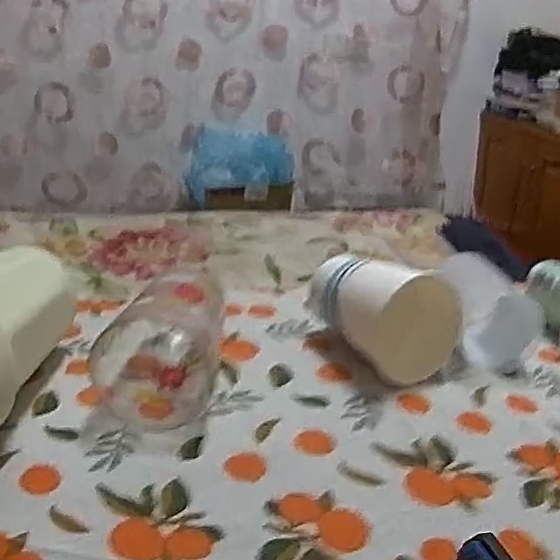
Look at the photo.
Does moving the paper cup located at 390,314 rightward, as the camera sees it, eat into the gap between it and the translucent plastic cup located at 494,323? Return JSON.
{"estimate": "yes"}
If the translucent plastic cup located at 494,323 and the paper cup located at 390,314 traded places in a tray, with the paper cup located at 390,314 moving to where the translucent plastic cup located at 494,323 is, which way in the image would the paper cup located at 390,314 move, right or left? Return JSON.
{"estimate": "right"}
